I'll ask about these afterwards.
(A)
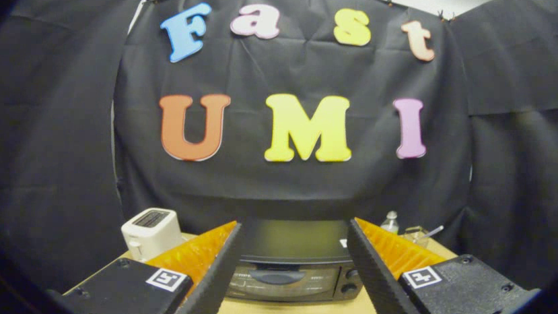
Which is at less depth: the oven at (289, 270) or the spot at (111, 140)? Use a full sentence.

Comparing the oven at (289, 270) and the spot at (111, 140), the smaller distance from the camera belongs to the oven at (289, 270).

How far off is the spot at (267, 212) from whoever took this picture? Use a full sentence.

The camera is separated from the spot at (267, 212) by 821 millimetres.

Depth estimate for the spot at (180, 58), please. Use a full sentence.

Looking through the camera, the spot at (180, 58) is about 834 millimetres away.

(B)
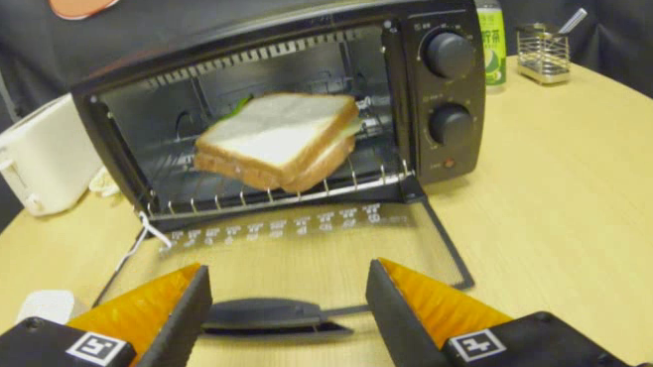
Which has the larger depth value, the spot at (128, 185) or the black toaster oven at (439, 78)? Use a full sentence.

For the spot at (128, 185) versus the black toaster oven at (439, 78), the deeper object is the spot at (128, 185).

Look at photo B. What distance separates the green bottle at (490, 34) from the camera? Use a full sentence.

The depth at the green bottle at (490, 34) is 357 millimetres.

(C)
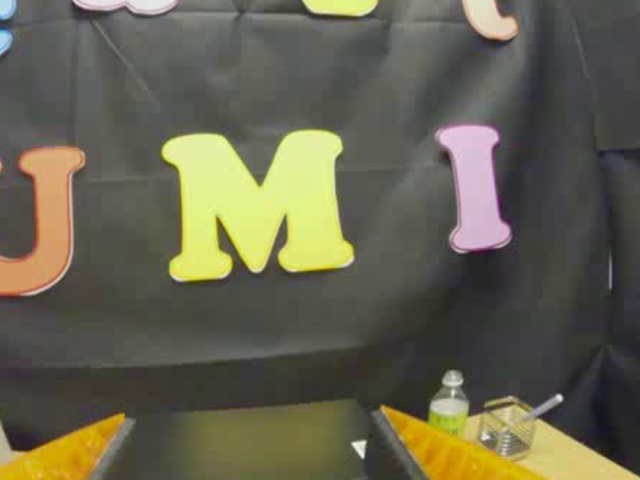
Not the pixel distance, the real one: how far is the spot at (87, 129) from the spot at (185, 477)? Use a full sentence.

Measured in 3D, the distance from the spot at (87, 129) to the spot at (185, 477) is 700 millimetres.

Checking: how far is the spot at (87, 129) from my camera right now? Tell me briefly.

The depth at the spot at (87, 129) is 781 millimetres.

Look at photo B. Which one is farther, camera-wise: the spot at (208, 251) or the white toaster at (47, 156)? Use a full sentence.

Between the spot at (208, 251) and the white toaster at (47, 156), the greater distance from the camera belongs to the white toaster at (47, 156).

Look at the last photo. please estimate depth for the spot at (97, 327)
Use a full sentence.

The picture puts the spot at (97, 327) at a depth of 754 millimetres.

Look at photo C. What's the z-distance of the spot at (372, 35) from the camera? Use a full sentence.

The spot at (372, 35) lies at roughly 957 millimetres from the camera.

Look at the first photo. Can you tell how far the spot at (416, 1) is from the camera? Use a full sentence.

The z-distance from the camera to the spot at (416, 1) is 878 millimetres.

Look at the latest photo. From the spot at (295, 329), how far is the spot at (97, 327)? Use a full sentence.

Measured in 3D, the distance from the spot at (295, 329) to the spot at (97, 327) is 354 millimetres.

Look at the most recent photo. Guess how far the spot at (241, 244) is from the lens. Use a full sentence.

Looking through the camera, the spot at (241, 244) is about 840 millimetres away.

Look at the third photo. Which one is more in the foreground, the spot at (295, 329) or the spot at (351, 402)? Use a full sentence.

Of the spot at (351, 402) and the spot at (295, 329), the one nearer the lens is the spot at (351, 402).

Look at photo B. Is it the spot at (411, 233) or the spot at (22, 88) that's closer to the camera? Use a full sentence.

Of the two, the spot at (411, 233) and the spot at (22, 88), the one nearest the camera is the spot at (411, 233).

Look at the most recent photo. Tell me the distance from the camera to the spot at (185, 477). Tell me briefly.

The depth at the spot at (185, 477) is 411 millimetres.

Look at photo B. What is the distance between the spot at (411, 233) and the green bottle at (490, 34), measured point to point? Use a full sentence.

The spot at (411, 233) and the green bottle at (490, 34) sit about 326 millimetres from each other.

